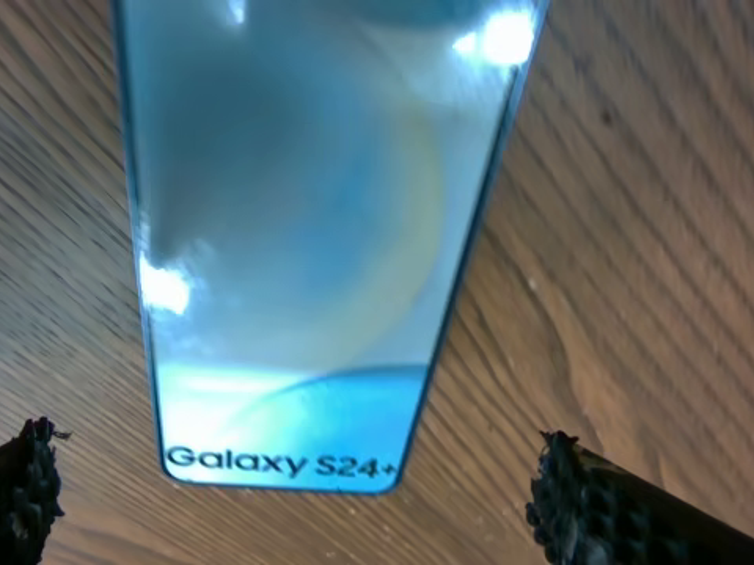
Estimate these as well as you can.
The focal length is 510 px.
How far should the end effector advance along its axis to be level with the phone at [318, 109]?
(a) 19mm
(b) 34mm
Answer: (b) 34mm
From the wrist cam's point of view, where is the phone relative to the gripper's aim, horizontally and vertically?
(a) right: 4mm / up: 59mm
(b) right: 4mm / down: 59mm
Answer: (a) right: 4mm / up: 59mm
